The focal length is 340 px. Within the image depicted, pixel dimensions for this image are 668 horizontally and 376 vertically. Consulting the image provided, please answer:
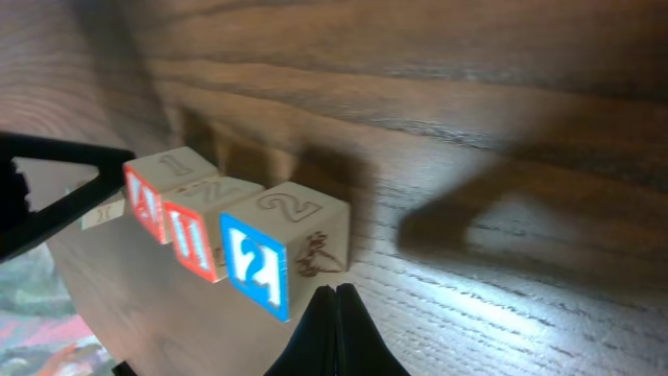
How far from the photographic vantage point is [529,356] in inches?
3.47

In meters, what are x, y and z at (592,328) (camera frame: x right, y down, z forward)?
(0.059, 0.032, 0.076)

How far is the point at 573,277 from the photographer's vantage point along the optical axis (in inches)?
2.95

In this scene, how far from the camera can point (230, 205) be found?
0.125m

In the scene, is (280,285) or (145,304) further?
(145,304)

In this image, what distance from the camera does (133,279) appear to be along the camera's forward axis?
33.3 centimetres

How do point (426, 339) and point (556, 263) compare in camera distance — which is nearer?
point (556, 263)

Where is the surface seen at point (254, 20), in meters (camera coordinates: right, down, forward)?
(-0.025, -0.055, 0.112)

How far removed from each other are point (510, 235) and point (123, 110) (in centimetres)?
22.1

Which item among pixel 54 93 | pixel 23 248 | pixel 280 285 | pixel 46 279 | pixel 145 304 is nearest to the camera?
pixel 280 285

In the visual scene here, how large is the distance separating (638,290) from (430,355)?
6.2cm

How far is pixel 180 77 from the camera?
0.153m

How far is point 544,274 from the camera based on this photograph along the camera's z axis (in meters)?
0.079

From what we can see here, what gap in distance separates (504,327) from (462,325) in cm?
1.2

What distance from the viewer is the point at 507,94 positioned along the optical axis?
0.071 m

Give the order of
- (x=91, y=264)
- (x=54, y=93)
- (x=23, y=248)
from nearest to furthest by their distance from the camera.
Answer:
1. (x=23, y=248)
2. (x=54, y=93)
3. (x=91, y=264)

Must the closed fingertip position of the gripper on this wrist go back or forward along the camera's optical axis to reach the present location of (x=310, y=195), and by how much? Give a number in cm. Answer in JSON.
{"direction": "forward", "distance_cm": 2.0}

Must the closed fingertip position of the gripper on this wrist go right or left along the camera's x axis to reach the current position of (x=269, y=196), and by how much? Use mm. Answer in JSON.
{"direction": "left", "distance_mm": 20}

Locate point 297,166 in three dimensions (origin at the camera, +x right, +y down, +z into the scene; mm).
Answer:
(-12, -7, 121)

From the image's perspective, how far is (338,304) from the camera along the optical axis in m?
0.081

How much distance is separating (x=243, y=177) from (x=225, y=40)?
54mm

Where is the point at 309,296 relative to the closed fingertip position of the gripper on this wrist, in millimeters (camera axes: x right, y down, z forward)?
(-6, -1, 11)

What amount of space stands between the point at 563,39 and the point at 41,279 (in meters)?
1.293

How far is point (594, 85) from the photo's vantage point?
0.062m

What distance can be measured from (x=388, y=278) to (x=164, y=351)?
338 mm

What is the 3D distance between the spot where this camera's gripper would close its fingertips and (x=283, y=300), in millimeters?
14

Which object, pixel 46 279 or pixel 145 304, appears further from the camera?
pixel 46 279
